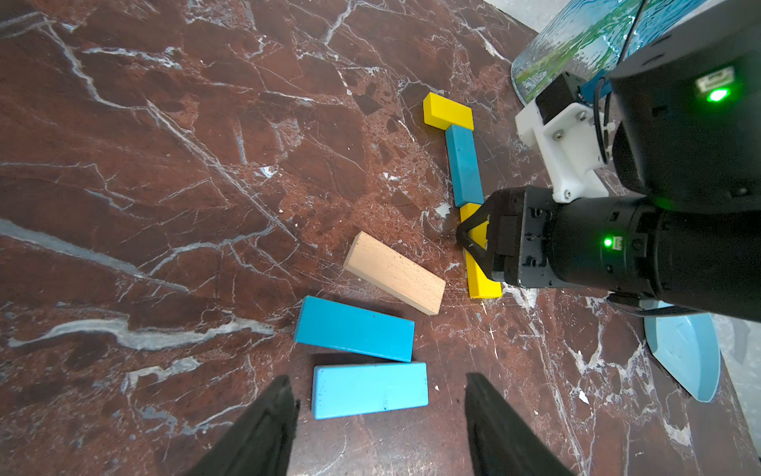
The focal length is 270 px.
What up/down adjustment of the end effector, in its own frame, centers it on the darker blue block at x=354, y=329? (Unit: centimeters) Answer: 6 cm down
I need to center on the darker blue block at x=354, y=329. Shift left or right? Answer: left
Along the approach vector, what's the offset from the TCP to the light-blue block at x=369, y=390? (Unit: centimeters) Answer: 6 cm
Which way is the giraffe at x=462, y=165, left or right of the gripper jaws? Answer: right
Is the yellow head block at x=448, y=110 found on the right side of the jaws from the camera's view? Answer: yes
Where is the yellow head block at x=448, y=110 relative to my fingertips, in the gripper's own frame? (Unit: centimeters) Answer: 8 cm right / 7 cm up / 27 cm forward
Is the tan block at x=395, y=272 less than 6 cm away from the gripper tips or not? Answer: no
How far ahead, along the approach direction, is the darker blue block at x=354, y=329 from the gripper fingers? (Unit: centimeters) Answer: 8 cm
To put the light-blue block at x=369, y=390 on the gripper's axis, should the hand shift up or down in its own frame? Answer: down
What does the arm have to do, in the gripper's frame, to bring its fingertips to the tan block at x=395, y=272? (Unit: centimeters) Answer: 1 cm right / 4 cm down / 12 cm forward
